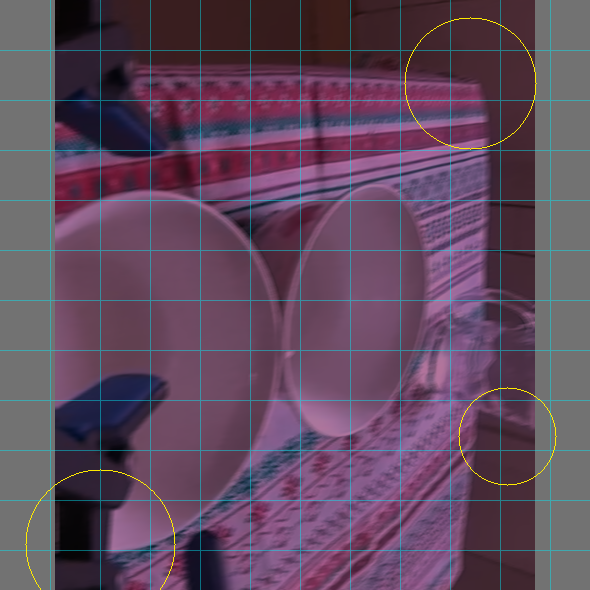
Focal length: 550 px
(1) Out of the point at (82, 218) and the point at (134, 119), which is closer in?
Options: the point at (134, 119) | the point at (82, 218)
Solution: the point at (134, 119)
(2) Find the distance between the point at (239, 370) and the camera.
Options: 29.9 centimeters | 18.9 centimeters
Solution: 18.9 centimeters
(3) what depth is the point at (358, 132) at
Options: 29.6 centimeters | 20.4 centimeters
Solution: 29.6 centimeters
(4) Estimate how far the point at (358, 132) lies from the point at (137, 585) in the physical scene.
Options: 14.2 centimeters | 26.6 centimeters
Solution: 26.6 centimeters
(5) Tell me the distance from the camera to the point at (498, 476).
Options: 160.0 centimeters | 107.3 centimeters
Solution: 107.3 centimeters
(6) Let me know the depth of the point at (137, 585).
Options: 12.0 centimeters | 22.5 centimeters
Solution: 22.5 centimeters
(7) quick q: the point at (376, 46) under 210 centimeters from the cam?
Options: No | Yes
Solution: Yes
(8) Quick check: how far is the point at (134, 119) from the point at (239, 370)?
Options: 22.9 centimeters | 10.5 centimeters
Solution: 10.5 centimeters
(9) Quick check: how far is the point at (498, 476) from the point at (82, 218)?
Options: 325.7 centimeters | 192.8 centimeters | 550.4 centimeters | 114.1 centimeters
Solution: 114.1 centimeters
